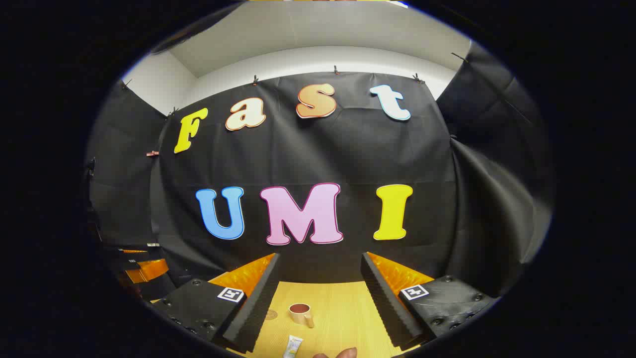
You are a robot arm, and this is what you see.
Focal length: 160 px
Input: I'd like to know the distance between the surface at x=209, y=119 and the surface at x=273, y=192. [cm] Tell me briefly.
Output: They're about 64.1 centimetres apart.
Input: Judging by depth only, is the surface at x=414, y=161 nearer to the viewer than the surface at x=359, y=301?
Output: No.
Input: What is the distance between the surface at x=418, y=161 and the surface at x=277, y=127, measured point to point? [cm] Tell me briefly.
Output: Looks like 71.0 centimetres.
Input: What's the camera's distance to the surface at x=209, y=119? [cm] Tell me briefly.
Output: I'd say 70.2 centimetres.
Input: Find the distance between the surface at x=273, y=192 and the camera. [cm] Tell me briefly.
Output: Estimated at 70.0 centimetres.
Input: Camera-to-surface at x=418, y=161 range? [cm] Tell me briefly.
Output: About 66.7 centimetres from the camera.
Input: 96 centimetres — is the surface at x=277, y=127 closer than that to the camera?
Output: Yes.
